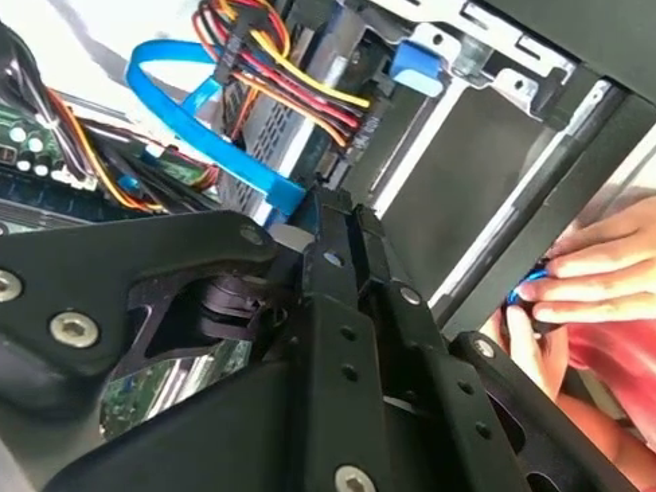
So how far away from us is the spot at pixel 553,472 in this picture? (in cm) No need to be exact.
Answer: 10 cm, roughly.
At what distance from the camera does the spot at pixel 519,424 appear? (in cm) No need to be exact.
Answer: 10 cm from the camera.
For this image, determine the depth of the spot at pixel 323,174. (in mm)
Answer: Roughly 192 mm from the viewpoint.
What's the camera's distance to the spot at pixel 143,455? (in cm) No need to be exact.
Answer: I'd estimate 6 cm.
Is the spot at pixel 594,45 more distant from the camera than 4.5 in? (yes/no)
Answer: Yes.
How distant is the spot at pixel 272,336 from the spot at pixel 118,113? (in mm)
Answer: About 247 mm apart.
